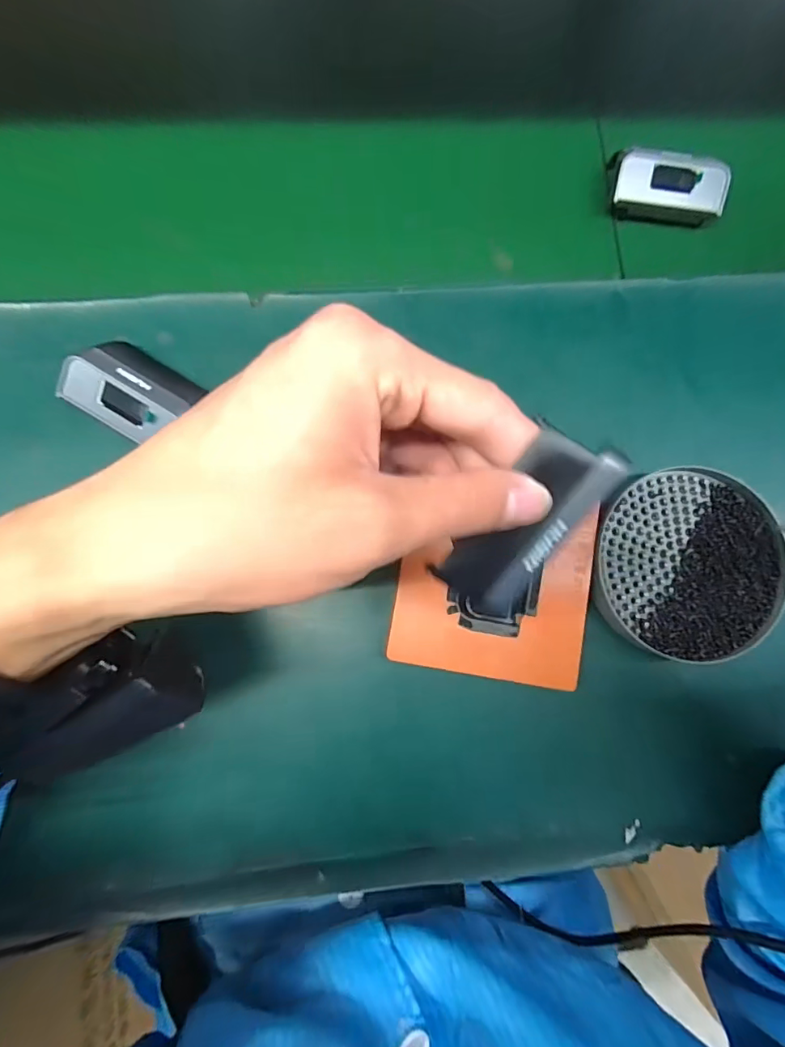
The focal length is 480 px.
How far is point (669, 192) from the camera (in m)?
0.32
